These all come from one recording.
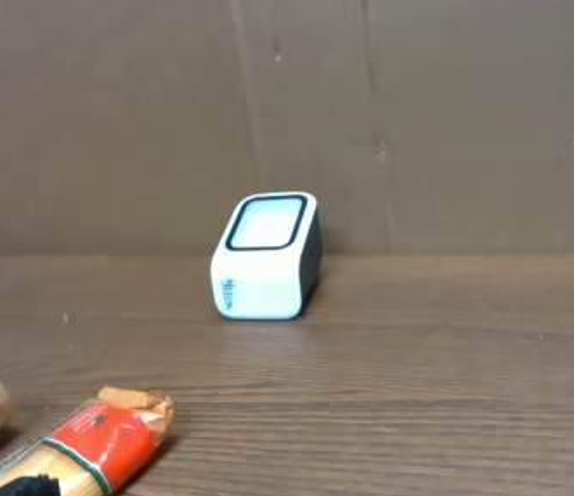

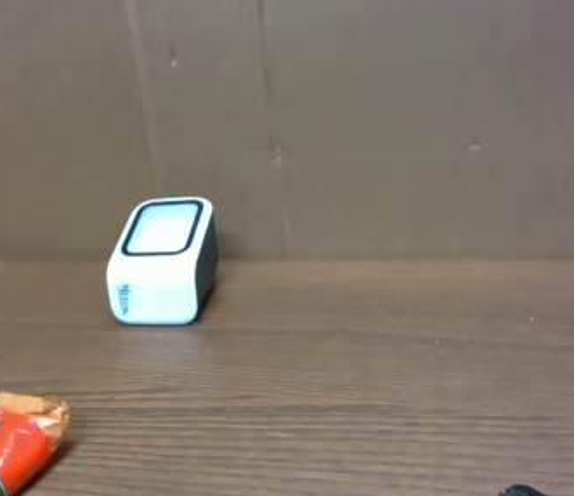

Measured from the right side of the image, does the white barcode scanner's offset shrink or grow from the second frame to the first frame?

shrink

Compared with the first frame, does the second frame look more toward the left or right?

right

